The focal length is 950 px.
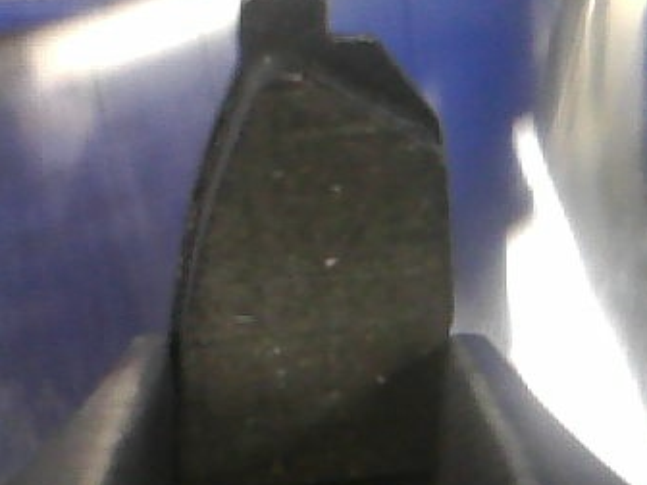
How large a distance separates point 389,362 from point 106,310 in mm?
318

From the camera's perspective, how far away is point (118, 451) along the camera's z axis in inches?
3.54

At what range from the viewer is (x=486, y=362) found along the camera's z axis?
109mm

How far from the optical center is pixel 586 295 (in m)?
0.442

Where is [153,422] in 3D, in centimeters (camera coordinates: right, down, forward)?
(-1.7, 1.8, 9.8)

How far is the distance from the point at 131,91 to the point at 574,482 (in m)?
0.476

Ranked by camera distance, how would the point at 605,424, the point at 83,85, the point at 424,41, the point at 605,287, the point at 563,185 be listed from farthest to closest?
1. the point at 424,41
2. the point at 83,85
3. the point at 563,185
4. the point at 605,287
5. the point at 605,424

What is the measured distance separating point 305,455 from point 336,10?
0.524 metres

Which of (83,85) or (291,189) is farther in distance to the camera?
(83,85)

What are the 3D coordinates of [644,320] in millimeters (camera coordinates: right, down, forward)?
(143, 34, 434)

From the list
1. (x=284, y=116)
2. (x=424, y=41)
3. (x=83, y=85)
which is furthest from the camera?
(x=424, y=41)

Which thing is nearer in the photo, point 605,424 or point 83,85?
point 605,424

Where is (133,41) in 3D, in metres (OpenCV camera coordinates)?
(-0.115, -0.121, 0.567)

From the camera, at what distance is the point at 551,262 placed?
45.5 cm

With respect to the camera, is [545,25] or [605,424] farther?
[545,25]

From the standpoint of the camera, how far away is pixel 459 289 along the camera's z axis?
0.437m

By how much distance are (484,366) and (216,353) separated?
0.031 metres

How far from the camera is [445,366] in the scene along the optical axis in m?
0.115

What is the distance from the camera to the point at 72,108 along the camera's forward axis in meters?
0.517

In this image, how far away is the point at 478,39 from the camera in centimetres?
59.4

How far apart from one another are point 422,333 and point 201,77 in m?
0.449

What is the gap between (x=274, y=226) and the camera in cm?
11.0

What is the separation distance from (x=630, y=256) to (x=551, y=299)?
0.174ft
